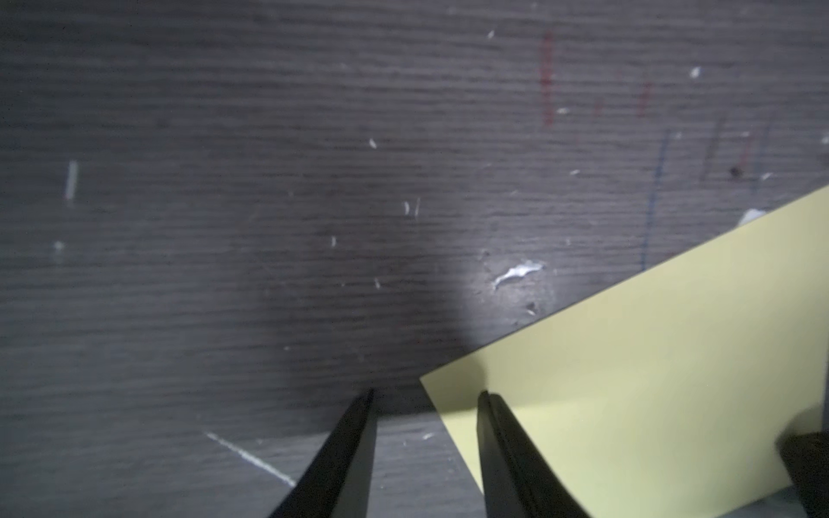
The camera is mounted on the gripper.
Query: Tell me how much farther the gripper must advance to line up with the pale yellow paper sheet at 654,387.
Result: That'd be 1.0 centimeters.
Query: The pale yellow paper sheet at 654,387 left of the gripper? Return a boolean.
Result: False
